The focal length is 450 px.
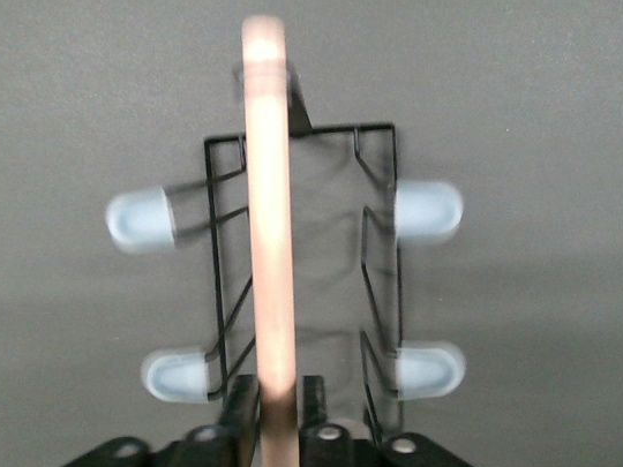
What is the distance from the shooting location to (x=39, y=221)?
1.079 feet

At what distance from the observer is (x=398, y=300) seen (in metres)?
0.330

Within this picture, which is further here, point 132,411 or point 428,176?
point 132,411

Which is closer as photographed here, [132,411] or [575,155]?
[575,155]

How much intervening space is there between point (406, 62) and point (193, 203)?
17.8 centimetres

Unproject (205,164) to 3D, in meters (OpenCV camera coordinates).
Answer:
(-0.075, -0.049, 0.321)

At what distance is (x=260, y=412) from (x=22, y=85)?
0.301 meters

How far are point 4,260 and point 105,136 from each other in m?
0.125

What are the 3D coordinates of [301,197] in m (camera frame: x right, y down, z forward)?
(-0.007, -0.025, 0.322)

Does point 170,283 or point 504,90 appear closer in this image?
point 504,90

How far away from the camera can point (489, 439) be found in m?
0.343

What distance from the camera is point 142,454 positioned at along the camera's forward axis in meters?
0.108

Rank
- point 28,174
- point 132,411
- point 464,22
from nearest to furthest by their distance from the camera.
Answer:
point 464,22 → point 28,174 → point 132,411

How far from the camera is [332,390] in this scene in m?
0.341

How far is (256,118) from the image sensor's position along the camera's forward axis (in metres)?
0.131

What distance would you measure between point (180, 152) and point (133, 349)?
0.512 ft

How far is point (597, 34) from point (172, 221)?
1.044ft

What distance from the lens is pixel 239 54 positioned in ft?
1.018

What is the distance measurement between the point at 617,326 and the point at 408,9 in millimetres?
274

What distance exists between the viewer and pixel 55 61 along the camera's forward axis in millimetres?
313

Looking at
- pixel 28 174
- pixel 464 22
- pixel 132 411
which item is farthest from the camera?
pixel 132 411

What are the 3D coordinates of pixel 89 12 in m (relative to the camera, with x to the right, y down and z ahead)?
(-0.152, -0.151, 0.308)

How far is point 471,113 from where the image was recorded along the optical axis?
312 millimetres
